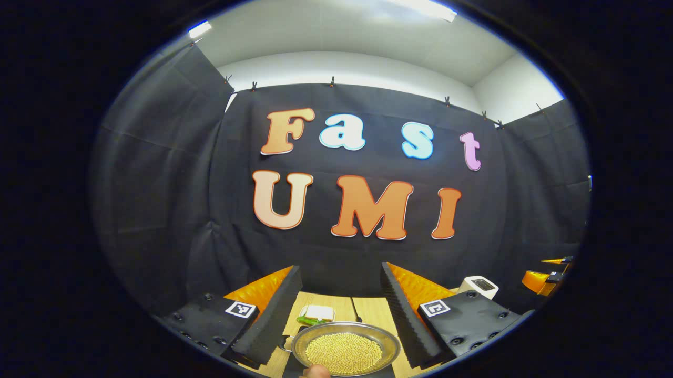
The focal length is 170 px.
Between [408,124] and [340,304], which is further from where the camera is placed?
[408,124]

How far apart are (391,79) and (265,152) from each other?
1000 millimetres

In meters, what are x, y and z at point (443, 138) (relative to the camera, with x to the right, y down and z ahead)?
(0.580, -0.313, 0.729)

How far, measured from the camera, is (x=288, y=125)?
80.4 centimetres

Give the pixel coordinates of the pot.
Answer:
[344, 349]

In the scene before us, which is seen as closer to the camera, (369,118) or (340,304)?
(340,304)

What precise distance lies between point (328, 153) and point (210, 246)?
2.708ft

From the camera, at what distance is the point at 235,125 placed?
79.3 cm

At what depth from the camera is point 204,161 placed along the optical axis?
664 millimetres

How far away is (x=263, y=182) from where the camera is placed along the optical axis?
2.492ft

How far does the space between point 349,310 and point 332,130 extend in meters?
0.97

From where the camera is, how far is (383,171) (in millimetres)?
731

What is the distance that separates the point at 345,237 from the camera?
71.8 centimetres

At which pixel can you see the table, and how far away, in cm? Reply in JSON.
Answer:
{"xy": [376, 313], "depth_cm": 54.1}

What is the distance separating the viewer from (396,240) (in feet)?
2.31

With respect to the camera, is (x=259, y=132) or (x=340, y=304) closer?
(x=340, y=304)

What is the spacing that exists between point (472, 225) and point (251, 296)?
982 mm

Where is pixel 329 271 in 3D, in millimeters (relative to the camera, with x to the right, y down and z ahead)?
(-26, 443, 718)

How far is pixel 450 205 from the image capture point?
68.3 cm
